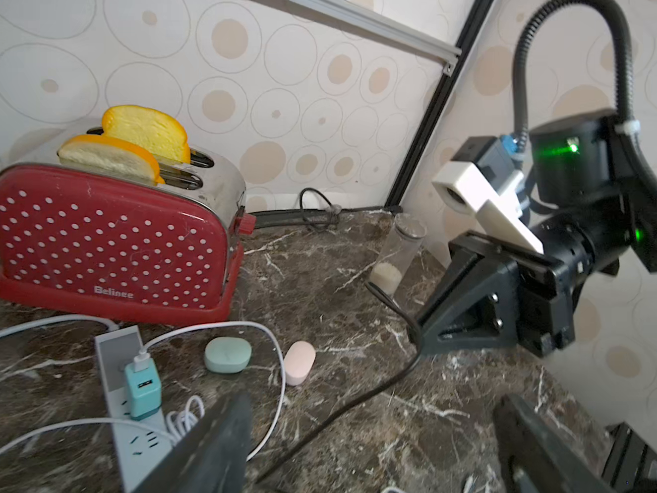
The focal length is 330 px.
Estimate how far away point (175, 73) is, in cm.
53.4
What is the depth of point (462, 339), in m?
0.250
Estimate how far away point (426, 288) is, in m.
0.772
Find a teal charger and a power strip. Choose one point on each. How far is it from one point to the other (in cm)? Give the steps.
Teal charger: pixel (143, 385), depth: about 34.0 cm
Power strip: pixel (143, 449), depth: about 33.7 cm
Gap across the image: about 5.9 cm
Depth gap = 34.0 - 33.7 = 0.3 cm
Total distance = sqrt(gap across the image^2 + depth gap^2) = sqrt(5.9^2 + 0.3^2) = 5.9 cm
